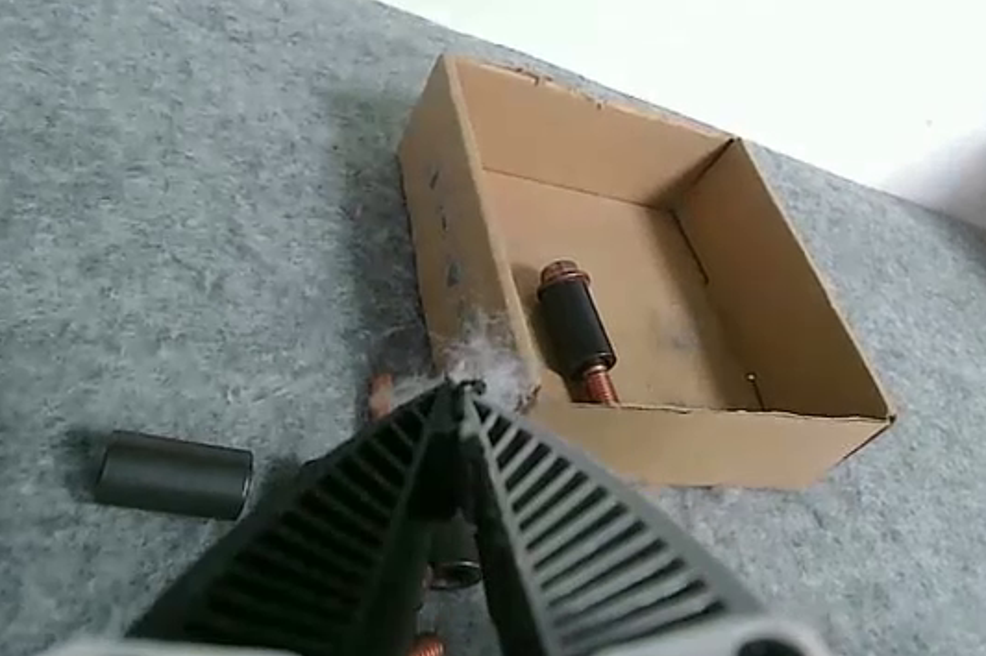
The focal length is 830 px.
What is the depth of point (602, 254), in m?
0.36
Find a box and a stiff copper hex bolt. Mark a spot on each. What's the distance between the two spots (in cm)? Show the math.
Box: pixel (750, 387), depth ≈ 35.1 cm
Stiff copper hex bolt: pixel (585, 353), depth ≈ 29.6 cm
Offset across the image ≈ 7.7 cm
Depth offset = 35.1 − 29.6 = 5.5 cm
Total distance = √(offset across the image² + depth offset²) = √(7.7² + 5.5²) = 9.5 cm
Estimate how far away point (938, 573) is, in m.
0.33
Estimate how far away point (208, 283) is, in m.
0.26
